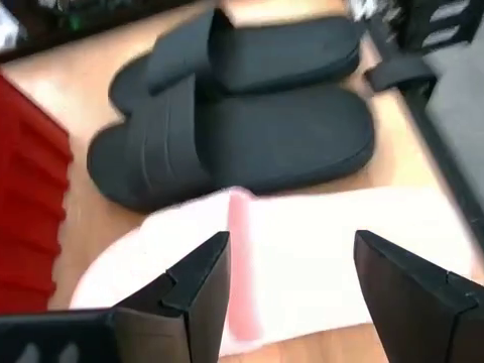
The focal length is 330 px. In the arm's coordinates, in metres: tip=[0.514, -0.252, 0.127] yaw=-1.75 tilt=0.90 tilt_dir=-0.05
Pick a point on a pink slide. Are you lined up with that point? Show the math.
Pink slide: pixel (295, 293)
Going straight down, the gripper lands at: (307, 300)
Offset right in the image ≈ -0.006 m
Offset up in the image ≈ 0.005 m
Image right, in the arm's axes = (cos(yaw), sin(yaw)) = (cos(-1.75), sin(-1.75)) = (-0.178, -0.984)
Image up, in the arm's axes = (-sin(yaw), cos(yaw)) = (0.984, -0.178)
Move = offset right × image right + offset up × image up = -0.006 × (-0.178, -0.984) + 0.005 × (0.984, -0.178) = (0.006, 0.005) m
New position = tip + move = (0.514, -0.252) + (0.006, 0.005) = (0.520, -0.247) m
Length of the move = √(0.006² + 0.005²) = 0.008 m
Lined up (within 0.02 m)? 0.008 < 0.02, so yes
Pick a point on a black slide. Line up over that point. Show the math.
Black slide: pixel (286, 140)
Going straight down, the gripper lands at: (307, 300)
Offset right in the image ≈ -0.007 m
Offset up in the image ≈ 0.120 m
Image right, in the arm's axes = (cos(yaw), sin(yaw)) = (cos(-1.75), sin(-1.75)) = (-0.178, -0.984)
Image up, in the arm's axes = (-sin(yaw), cos(yaw)) = (0.984, -0.178)
Move = offset right × image right + offset up × image up = -0.007 × (-0.178, -0.984) + 0.120 × (0.984, -0.178) = (0.119, -0.014) m
New position = tip + move = (0.514, -0.252) + (0.119, -0.014) = (0.633, -0.266) m
Length of the move = √(0.119² + (-0.014)²) = 0.120 m
Already lined up (within 0.02 m)? 0.120 ≥ 0.02, so no
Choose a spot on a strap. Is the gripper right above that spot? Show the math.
Strap: pixel (161, 157)
Going straight down, the gripper lands at: (307, 300)
Offset right in the image ≈ -0.104 m
Offset up in the image ≈ 0.108 m
Image right, in the arm's axes = (cos(yaw), sin(yaw)) = (cos(-1.75), sin(-1.75)) = (-0.178, -0.984)
Image up, in the arm's axes = (-sin(yaw), cos(yaw)) = (0.984, -0.178)
Move = offset right × image right + offset up × image up = -0.104 × (-0.178, -0.984) + 0.108 × (0.984, -0.178) = (0.125, 0.083) m
New position = tip + move = (0.514, -0.252) + (0.125, 0.083) = (0.639, -0.169) m
Length of the move = √(0.125² + 0.083²) = 0.150 m
Lined up (within 0.02 m)? 0.150 ≥ 0.02, so no
